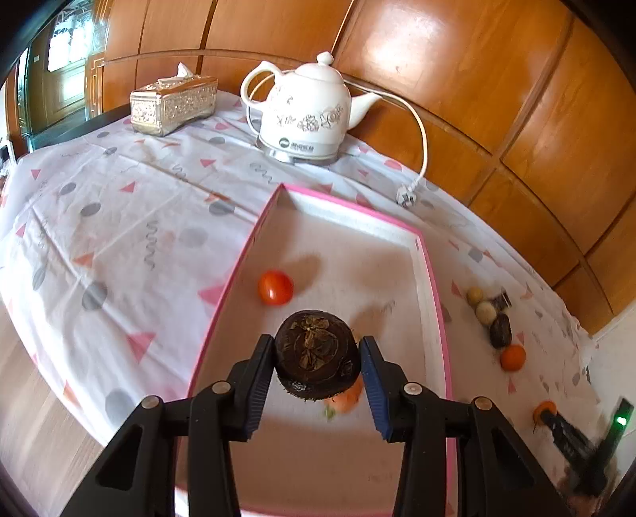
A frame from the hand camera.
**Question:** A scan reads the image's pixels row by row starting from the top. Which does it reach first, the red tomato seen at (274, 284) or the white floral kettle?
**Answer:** the white floral kettle

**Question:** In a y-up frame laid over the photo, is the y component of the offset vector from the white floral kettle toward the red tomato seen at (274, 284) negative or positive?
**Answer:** negative

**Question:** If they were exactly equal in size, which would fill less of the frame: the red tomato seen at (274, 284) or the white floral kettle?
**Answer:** the white floral kettle

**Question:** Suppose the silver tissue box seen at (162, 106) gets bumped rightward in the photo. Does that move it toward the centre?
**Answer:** yes

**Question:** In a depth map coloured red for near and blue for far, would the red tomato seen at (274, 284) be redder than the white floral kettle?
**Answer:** yes

